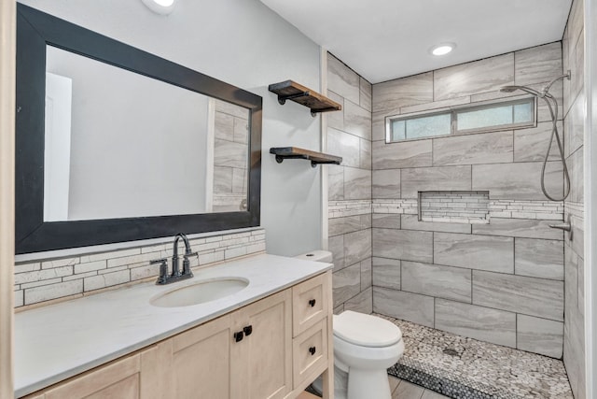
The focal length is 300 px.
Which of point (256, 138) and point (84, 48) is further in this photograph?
point (256, 138)

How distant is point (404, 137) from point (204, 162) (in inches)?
87.9

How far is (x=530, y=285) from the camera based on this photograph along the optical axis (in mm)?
2428

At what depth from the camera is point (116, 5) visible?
121 cm

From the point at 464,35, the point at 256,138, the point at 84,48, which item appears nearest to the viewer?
the point at 84,48

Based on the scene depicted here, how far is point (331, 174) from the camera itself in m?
2.55

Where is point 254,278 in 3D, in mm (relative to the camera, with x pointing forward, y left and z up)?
(1326, 194, -347)

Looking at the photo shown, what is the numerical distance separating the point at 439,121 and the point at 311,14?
1.62 meters

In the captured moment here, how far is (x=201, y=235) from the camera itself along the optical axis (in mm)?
1532

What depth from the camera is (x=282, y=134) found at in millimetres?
2047

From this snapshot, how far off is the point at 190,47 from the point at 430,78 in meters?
2.32

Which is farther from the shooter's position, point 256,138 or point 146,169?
point 256,138

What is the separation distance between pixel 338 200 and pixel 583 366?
1.79m

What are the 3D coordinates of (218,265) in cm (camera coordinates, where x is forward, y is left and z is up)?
(157, 41, -34)

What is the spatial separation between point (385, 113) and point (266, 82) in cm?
164

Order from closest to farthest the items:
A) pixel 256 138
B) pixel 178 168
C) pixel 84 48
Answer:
1. pixel 84 48
2. pixel 178 168
3. pixel 256 138

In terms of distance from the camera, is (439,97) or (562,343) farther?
(439,97)

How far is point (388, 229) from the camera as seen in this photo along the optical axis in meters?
3.11

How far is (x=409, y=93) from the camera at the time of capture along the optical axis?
9.87 feet

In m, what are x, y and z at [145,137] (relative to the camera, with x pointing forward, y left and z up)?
(1.31, 0.66, 0.27)

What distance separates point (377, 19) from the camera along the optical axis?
2092 millimetres

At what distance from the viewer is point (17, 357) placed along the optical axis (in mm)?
682

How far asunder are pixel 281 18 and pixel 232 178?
119 cm
